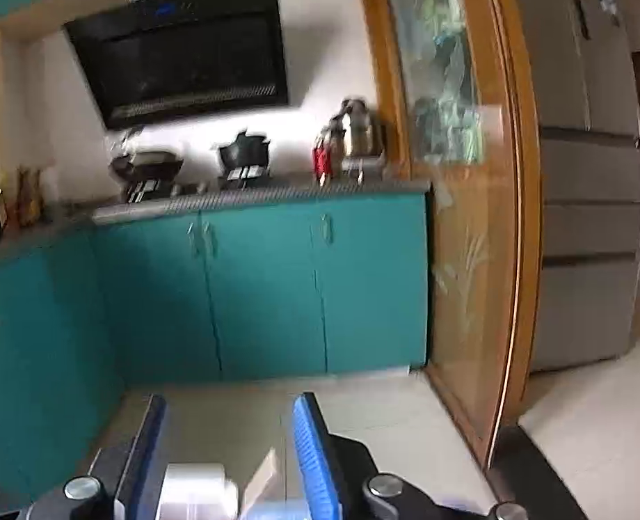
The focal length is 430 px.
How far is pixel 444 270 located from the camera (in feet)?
5.06

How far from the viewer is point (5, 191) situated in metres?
1.45

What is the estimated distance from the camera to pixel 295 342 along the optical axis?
1661 mm

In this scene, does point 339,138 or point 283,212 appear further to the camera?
point 339,138

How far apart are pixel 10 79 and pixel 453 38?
1.95 m

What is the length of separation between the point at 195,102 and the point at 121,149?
1.418 feet

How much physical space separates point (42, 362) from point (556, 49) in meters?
2.09

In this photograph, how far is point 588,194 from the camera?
147.8 centimetres

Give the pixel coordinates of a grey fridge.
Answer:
[584,180]

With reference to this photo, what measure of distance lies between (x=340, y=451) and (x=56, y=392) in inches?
51.26

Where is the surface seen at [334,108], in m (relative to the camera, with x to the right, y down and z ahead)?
(0.093, -0.730, 1.996)

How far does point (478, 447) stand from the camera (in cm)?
119.9

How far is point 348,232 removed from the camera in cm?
158.7

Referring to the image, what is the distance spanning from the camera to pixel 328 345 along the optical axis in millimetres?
1678

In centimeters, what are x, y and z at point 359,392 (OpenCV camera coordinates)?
(16.6, 51.4, 163.5)

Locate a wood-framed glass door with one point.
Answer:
(458,194)

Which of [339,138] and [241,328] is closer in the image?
[241,328]

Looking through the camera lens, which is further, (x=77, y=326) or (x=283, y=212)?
(x=283, y=212)

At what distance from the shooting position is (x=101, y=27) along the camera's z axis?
1.42 meters
